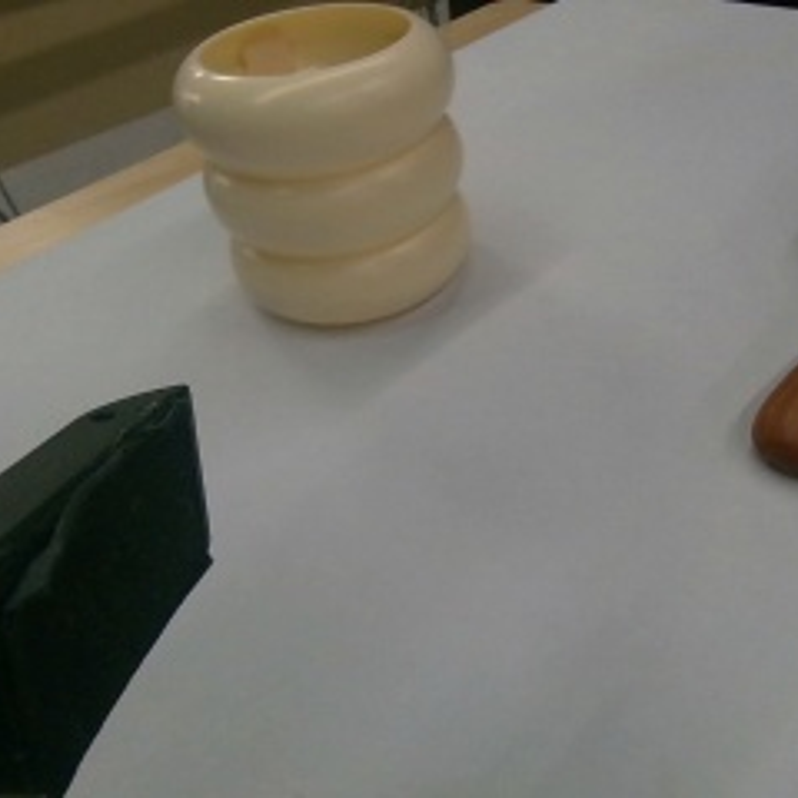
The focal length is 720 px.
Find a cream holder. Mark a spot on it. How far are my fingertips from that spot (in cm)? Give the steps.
Where the fingertips would meet: pixel (546, 412), depth ≈ 11.2 cm
Cream holder: pixel (314, 91), depth ≈ 23.6 cm
Ahead = object depth − fingertip depth = 23.6 − 11.2 = 12.4 cm
Right of the fingertips ≈ -6.5 cm
Down from the fingertips ≈ -10.3 cm
Straight-line distance = √(ahead² + right² + down²) = √(12.4² + (-6.5)² + (-10.3)²) = 17.4 cm
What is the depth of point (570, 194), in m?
0.363
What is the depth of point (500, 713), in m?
0.178
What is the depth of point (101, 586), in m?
0.068
